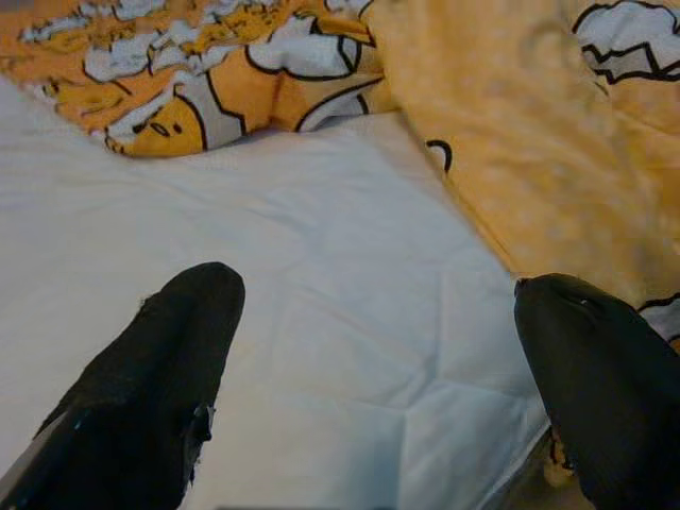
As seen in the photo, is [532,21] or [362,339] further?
[532,21]

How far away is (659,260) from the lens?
0.34m

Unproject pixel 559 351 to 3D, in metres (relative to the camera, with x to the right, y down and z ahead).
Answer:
(0.041, 0.018, 0.082)

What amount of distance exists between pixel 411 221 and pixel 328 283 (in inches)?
3.60

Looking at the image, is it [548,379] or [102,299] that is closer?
[548,379]

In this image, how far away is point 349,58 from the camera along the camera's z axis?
0.44m

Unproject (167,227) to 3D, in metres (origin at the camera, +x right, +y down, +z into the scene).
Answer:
(-0.164, -0.024, 0.394)

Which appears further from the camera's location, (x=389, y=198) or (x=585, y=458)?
(x=389, y=198)

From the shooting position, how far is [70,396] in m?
0.06

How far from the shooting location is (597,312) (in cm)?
7.6

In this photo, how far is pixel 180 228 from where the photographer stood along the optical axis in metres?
0.39

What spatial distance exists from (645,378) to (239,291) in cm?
8.0

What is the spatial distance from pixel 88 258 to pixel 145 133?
0.16 m

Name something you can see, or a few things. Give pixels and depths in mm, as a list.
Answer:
- blanket (553,160): 345 mm

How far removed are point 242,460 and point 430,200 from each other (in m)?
0.25

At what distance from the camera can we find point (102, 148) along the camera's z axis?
0.50 metres

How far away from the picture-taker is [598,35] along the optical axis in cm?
41.1

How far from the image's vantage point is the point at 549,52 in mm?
374
